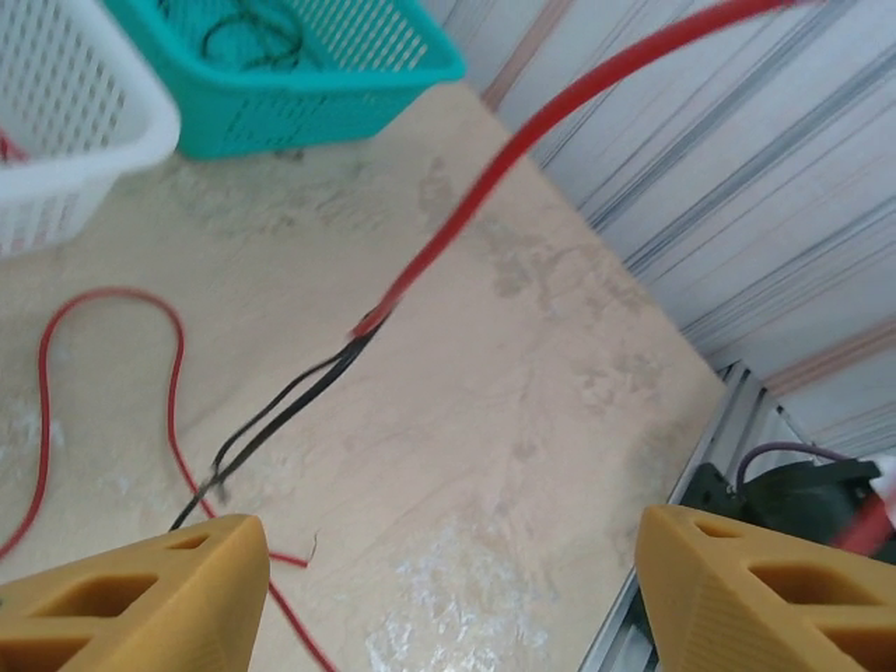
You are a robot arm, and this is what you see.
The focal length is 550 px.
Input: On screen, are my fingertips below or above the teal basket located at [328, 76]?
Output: below
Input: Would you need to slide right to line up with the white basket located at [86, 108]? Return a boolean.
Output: false
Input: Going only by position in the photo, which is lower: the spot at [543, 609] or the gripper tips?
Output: the spot at [543, 609]
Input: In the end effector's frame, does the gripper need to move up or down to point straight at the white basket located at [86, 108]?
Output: up
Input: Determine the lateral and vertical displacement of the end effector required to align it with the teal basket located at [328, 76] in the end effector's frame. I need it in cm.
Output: 7.9 centimetres to the left; 6.7 centimetres up
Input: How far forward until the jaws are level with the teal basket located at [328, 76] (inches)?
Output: 12.9 inches
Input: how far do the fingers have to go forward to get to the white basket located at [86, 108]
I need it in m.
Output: 0.248 metres
